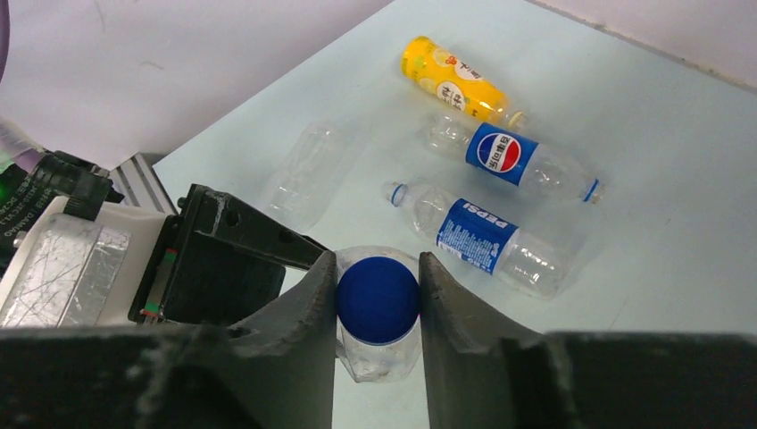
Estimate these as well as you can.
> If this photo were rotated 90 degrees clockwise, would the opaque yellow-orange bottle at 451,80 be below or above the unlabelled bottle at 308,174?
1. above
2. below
2. below
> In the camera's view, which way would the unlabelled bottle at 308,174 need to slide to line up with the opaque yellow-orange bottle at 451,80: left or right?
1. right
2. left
1. right
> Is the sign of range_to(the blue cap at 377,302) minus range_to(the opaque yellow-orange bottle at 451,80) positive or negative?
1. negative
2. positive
1. negative
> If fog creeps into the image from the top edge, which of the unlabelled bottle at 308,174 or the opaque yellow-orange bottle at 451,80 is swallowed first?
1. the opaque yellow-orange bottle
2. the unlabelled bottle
1. the opaque yellow-orange bottle
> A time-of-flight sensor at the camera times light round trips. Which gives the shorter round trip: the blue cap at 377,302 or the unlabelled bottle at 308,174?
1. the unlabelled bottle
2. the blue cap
2. the blue cap
